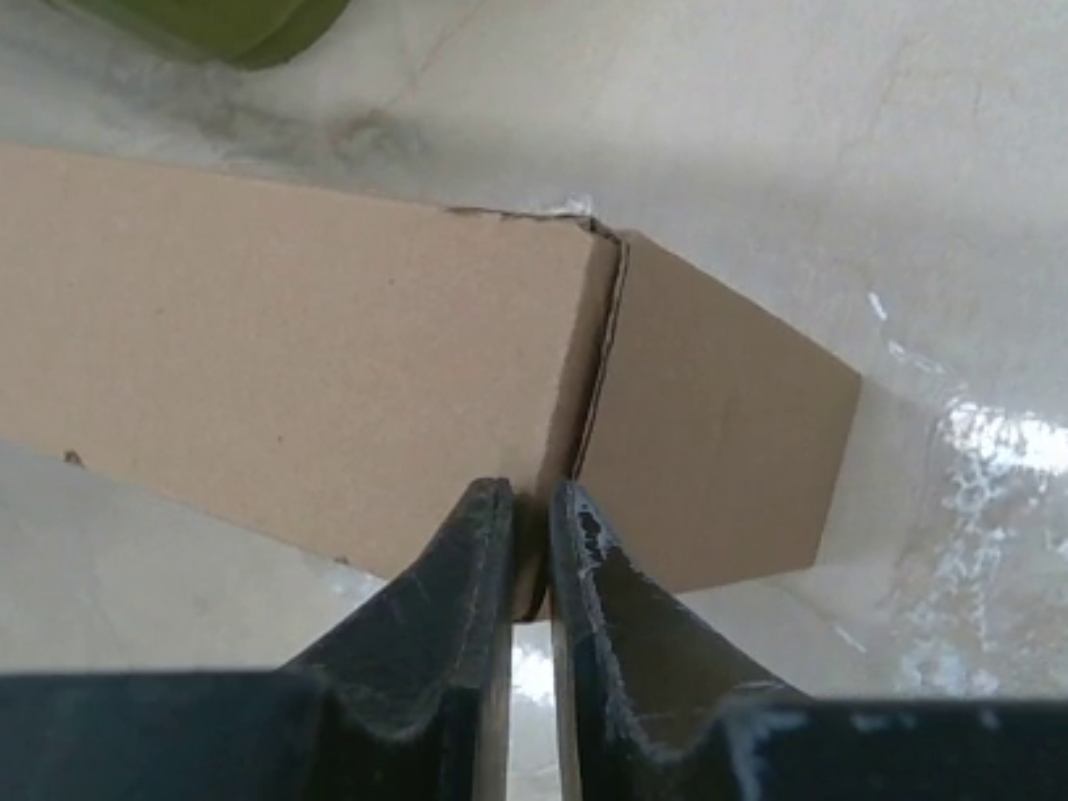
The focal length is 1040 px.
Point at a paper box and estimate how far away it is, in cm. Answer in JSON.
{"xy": [297, 361], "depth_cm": 17.2}
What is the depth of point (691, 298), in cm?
18.4
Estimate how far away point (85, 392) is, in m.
0.194
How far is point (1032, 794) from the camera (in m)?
0.032
